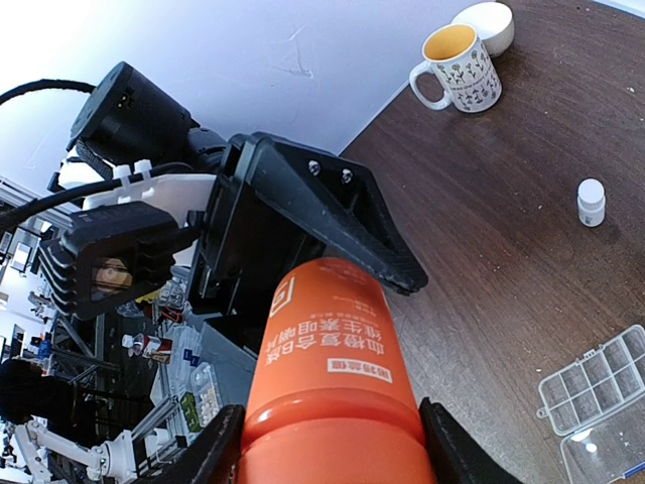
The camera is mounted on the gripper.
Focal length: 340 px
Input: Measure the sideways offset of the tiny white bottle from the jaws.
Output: right: 26.7 centimeters
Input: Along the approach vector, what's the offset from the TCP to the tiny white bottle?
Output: about 20.7 centimeters
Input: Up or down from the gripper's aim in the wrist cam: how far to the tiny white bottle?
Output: up: 1.3 centimeters
